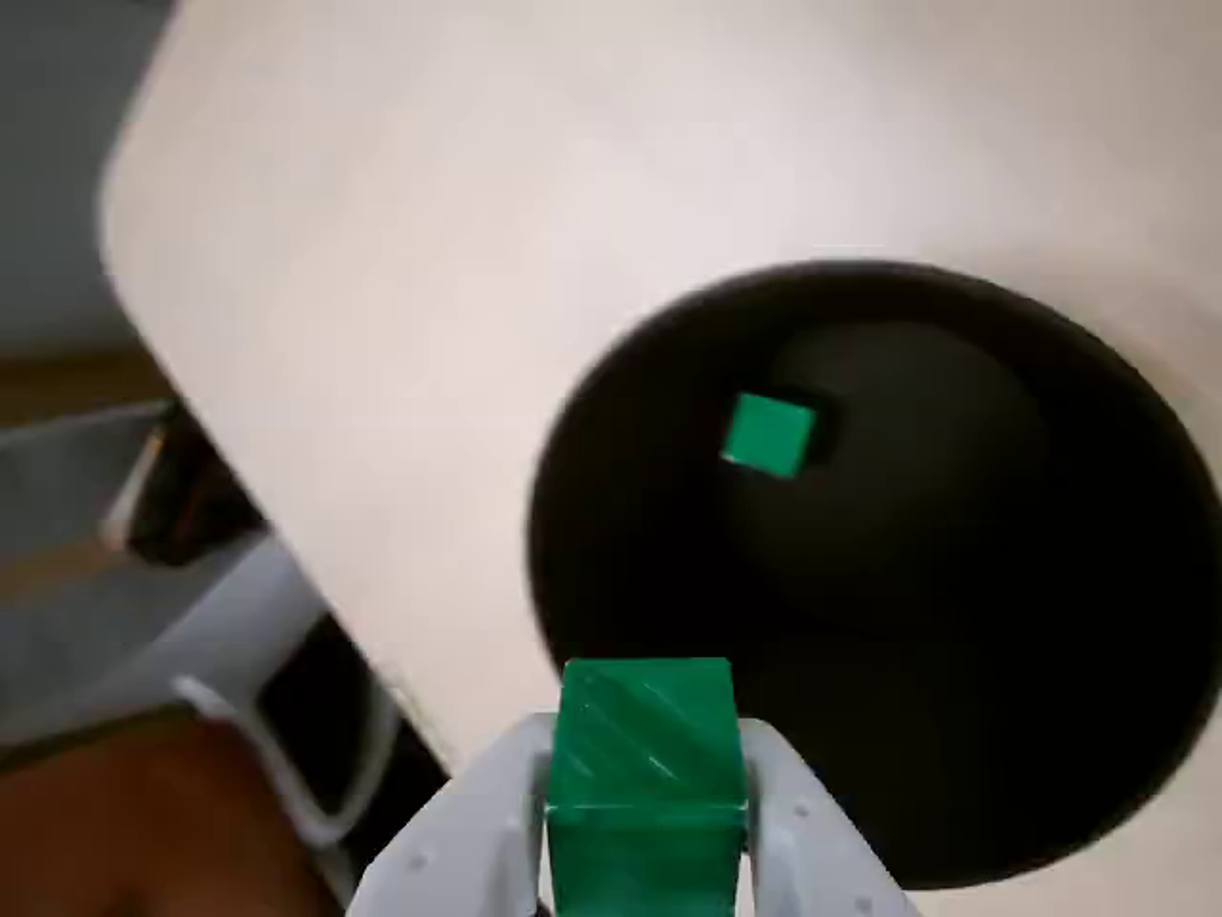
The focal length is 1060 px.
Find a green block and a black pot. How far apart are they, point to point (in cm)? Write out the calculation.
Green block: at (770, 430), depth ≈ 26.7 cm
Black pot: at (965, 610), depth ≈ 26.9 cm
Difference across the image ≈ 7.1 cm
Depth difference = 26.9 - 26.7 = 0.2 cm
Total distance = √(difference across the image² + depth difference²) = √(7.1² + 0.2²) = 7.1 cm
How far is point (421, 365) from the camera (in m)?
0.328
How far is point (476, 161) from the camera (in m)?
0.300
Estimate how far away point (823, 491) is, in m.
0.278
